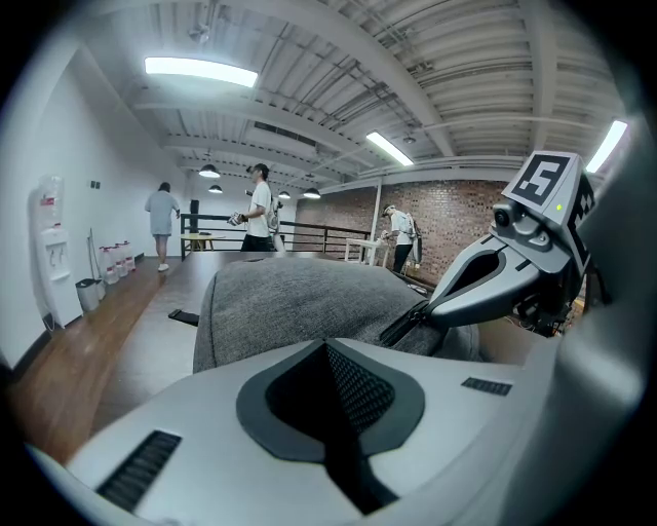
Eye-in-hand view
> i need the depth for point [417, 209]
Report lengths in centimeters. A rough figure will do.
about 346 centimeters
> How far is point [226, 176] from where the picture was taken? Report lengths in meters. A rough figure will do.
about 5.01 meters
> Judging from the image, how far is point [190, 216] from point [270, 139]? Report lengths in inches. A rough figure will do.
about 90 inches
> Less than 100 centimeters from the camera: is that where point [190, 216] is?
no
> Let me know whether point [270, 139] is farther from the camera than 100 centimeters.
yes
